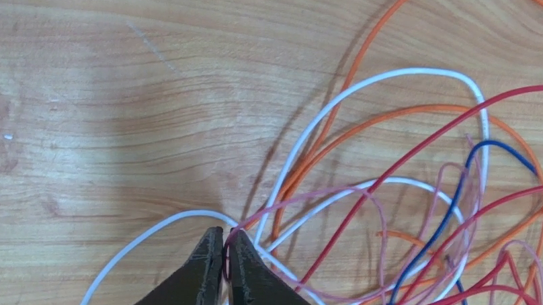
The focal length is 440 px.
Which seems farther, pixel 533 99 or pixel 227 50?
pixel 533 99

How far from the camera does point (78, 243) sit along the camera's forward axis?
145mm

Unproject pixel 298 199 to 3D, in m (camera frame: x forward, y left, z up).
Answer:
(0.163, -0.010, -0.017)

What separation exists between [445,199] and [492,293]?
59mm

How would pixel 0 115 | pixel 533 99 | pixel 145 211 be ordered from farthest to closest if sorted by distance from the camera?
1. pixel 533 99
2. pixel 145 211
3. pixel 0 115

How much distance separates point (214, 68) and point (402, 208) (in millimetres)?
94

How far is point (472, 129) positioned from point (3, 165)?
172 mm

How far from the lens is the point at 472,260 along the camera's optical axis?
19.7 cm

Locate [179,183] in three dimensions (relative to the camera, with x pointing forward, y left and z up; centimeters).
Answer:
(15.1, 3.3, -1.1)

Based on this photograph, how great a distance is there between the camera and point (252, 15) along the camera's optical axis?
0.145 meters

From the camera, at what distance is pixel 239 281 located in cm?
9.4

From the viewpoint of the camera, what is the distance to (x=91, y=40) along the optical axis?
0.433 ft

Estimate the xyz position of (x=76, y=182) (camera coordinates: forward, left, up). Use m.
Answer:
(0.140, 0.065, -0.010)

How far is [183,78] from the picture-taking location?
0.143 m

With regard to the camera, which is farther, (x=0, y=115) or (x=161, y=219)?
(x=161, y=219)

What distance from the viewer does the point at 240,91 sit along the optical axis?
0.150 m

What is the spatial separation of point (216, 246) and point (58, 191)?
61 mm

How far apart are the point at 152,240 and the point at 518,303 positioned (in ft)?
0.568

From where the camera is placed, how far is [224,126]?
0.151 metres

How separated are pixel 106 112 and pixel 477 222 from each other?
0.156m

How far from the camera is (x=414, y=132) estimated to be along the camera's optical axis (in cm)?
17.3

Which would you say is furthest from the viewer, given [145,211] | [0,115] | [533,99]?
[533,99]

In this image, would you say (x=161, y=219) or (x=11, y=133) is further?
(x=161, y=219)
